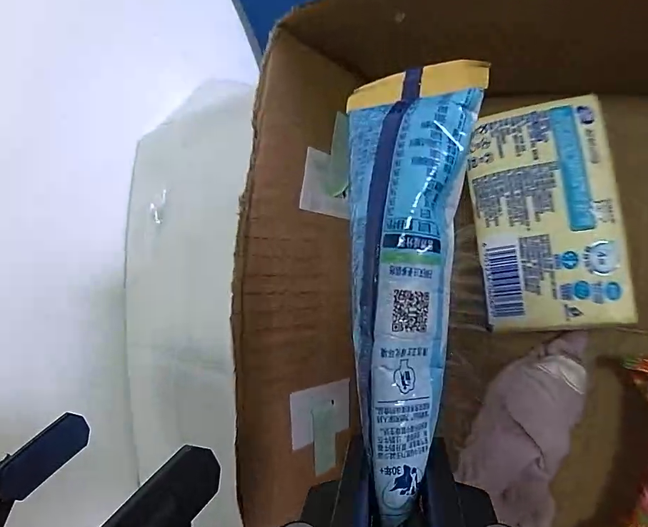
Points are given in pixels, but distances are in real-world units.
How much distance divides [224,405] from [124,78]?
401mm

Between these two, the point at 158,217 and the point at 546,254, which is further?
the point at 158,217

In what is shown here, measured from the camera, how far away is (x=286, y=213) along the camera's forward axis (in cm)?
19.2

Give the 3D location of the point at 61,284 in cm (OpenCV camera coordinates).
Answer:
(-29.7, 1.1, 43.4)

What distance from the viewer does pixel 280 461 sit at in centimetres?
19.0

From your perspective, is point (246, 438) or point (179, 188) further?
point (179, 188)

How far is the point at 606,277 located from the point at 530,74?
0.106 m

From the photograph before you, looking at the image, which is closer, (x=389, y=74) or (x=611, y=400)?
(x=611, y=400)

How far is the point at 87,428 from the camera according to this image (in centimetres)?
18.4

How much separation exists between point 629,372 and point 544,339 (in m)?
0.046

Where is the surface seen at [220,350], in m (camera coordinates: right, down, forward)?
(-0.088, 0.070, 0.359)

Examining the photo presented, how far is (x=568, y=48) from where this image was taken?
0.495ft

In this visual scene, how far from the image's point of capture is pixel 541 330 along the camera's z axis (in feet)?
0.512

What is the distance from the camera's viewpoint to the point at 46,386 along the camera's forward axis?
41.6 centimetres

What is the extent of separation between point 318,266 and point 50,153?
388mm

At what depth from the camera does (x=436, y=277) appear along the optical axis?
94mm

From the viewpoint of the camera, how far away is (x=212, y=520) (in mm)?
369
